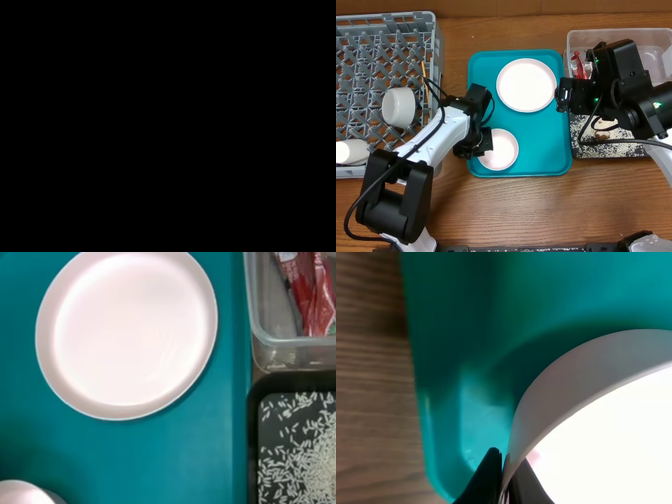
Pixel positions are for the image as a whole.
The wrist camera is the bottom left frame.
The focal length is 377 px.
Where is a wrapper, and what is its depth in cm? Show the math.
Pixel: (305, 281)
Endpoints: (288, 282), (328, 268)
Span in pixels = √((328 - 288)² + (282 - 268)²) = 42 px
True span ≈ 3.6 cm
Distance = focal length × true span / span in pixels = 377 × 3.6 / 42 = 32.3 cm
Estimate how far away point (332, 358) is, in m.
0.286
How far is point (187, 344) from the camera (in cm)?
36.2
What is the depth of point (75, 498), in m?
0.382
